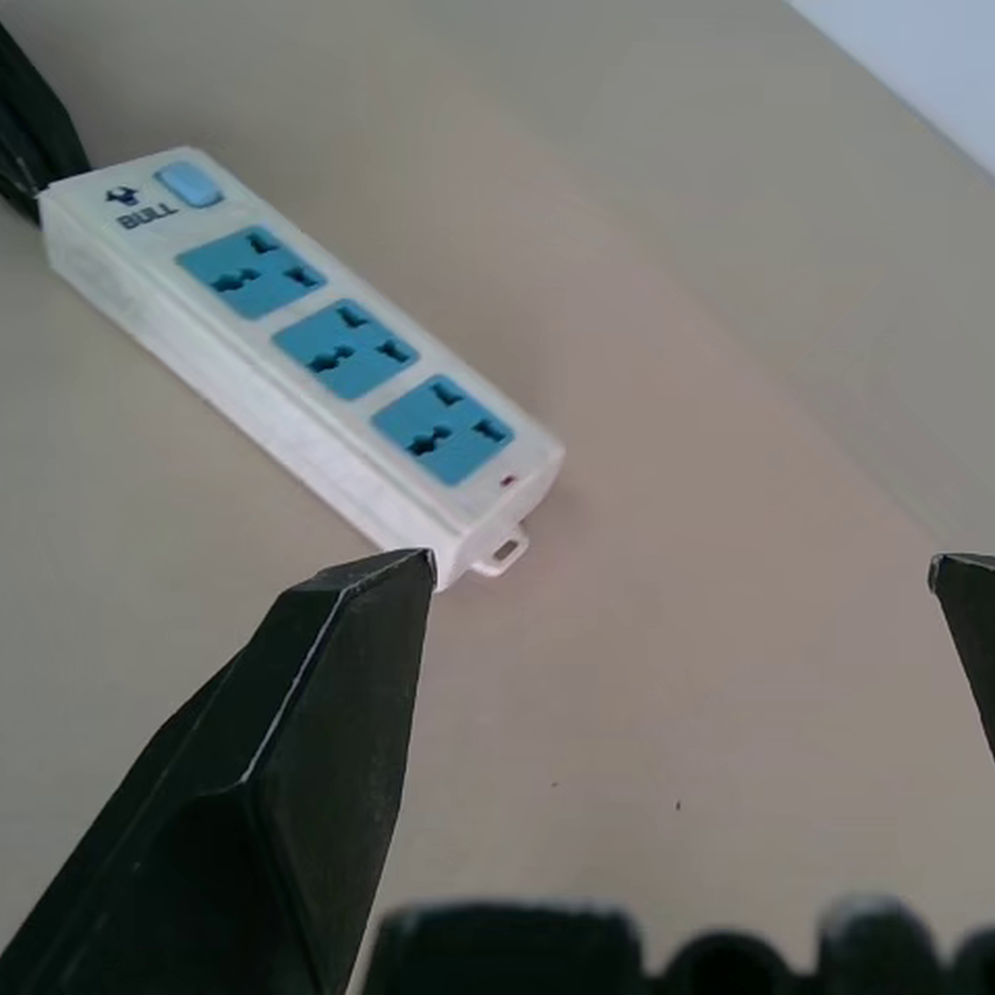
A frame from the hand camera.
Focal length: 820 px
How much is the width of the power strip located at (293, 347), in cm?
5.9 centimeters

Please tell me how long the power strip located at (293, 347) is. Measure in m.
0.170 meters

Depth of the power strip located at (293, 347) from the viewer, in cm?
23.3 centimeters

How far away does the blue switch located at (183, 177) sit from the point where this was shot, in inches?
9.9 inches

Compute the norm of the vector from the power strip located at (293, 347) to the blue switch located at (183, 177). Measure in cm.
7.4 centimeters

